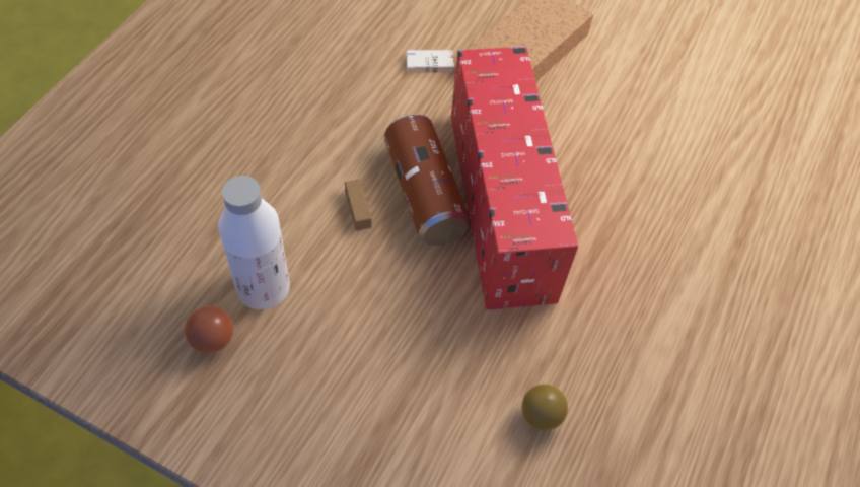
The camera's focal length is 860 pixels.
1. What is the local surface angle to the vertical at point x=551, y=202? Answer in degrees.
90 deg
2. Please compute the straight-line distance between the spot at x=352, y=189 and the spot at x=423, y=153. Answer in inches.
3.2 inches
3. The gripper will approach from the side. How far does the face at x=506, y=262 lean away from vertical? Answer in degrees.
0 deg
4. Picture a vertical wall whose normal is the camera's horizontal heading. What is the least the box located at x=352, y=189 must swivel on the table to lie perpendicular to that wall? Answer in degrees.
20 deg
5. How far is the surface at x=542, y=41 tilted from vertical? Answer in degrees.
90 deg
